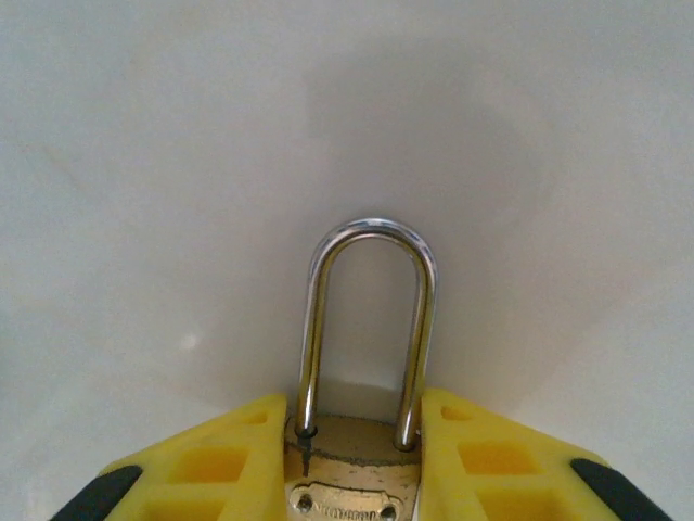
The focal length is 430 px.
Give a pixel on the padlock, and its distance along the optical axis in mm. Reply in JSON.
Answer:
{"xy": [352, 483], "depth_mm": 77}

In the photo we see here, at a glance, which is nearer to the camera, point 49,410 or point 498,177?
point 498,177

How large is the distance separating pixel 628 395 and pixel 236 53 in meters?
0.101

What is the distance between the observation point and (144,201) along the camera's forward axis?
0.268ft

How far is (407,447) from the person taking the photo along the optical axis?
0.082 metres

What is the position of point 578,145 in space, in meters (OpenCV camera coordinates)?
(0.040, -0.020, 0.073)

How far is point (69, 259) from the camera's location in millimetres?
87

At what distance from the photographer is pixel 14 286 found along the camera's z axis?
9.0 centimetres

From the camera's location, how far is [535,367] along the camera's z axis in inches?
3.43

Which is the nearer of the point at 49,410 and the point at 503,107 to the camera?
the point at 503,107

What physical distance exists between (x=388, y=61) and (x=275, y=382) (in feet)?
0.222

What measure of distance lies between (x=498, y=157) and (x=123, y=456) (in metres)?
0.109

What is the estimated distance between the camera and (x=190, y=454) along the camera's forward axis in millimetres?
69

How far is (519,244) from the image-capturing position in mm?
79

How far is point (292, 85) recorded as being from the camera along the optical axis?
7.3cm

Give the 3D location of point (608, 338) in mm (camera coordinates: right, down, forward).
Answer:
(52, 15, 84)
